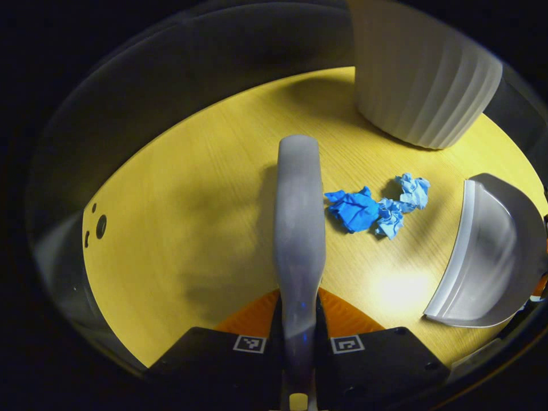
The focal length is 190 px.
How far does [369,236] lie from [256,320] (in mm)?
132

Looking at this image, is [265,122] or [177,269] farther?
[265,122]

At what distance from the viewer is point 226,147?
24.4 cm

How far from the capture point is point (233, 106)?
0.959ft

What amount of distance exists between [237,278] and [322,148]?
19.7 cm

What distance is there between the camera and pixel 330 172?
19.7 centimetres

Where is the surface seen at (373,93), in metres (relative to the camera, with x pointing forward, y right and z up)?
(0.162, 0.116, 0.161)

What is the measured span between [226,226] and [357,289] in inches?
5.94

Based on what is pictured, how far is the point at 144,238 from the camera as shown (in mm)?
210

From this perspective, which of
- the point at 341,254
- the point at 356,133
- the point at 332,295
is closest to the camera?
the point at 332,295

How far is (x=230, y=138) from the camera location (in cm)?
25.1

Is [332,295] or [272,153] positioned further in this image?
[272,153]

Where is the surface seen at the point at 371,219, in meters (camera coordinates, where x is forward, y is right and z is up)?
(0.150, 0.089, -0.015)

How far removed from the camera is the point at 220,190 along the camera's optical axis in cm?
21.4

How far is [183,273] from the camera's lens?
0.584ft

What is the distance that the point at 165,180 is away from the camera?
24.5 centimetres

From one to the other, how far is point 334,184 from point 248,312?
0.534ft

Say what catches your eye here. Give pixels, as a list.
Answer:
- small broom (299, 228)
